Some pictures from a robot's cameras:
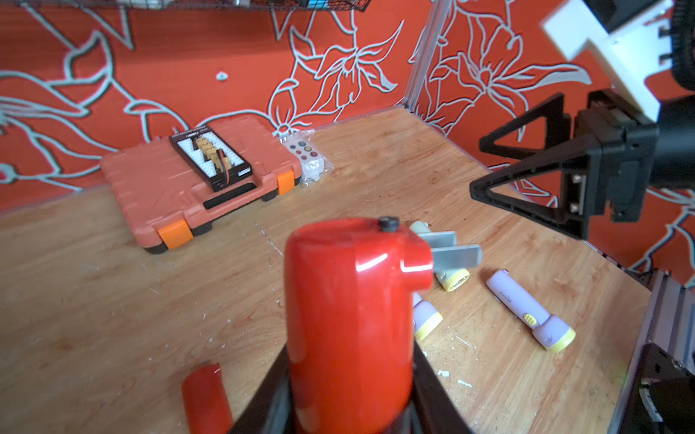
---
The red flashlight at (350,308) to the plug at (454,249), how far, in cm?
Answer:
4.2 cm.
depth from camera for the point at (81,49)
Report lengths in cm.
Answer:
32.3 cm.
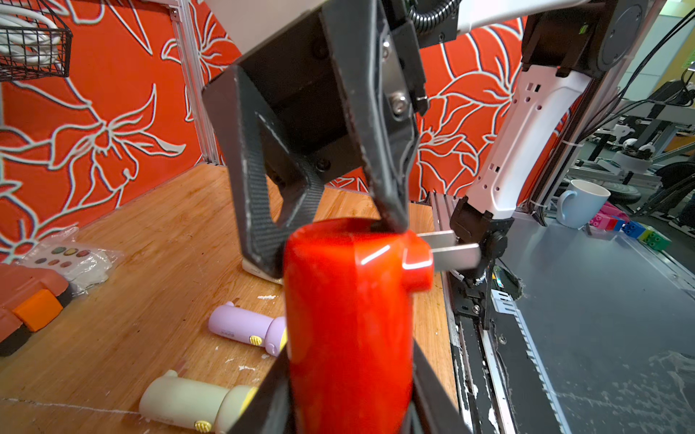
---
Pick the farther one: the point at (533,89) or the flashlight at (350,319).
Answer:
The point at (533,89).
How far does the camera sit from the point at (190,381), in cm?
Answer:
26.8 cm.
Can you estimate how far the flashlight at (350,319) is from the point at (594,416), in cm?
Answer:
44.7 cm.
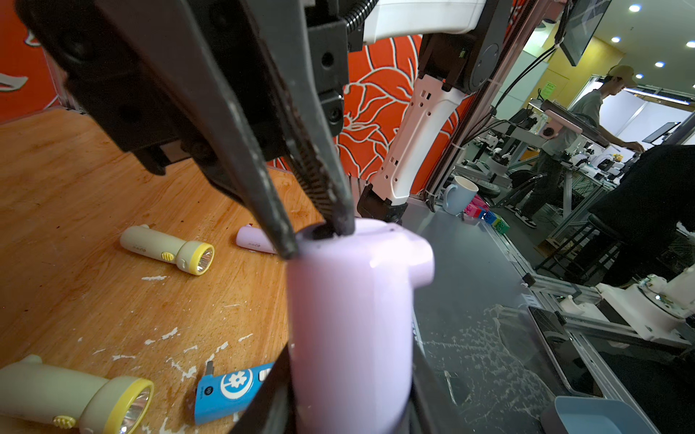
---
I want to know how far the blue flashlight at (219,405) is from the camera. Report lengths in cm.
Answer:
25.0 cm.
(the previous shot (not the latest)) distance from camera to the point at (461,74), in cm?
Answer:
59.7 cm.
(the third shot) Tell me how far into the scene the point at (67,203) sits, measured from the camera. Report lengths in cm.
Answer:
39.4 cm.
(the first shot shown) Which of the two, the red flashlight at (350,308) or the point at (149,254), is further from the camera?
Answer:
The point at (149,254).
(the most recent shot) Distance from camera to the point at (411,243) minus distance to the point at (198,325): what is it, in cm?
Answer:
-25.5 cm.
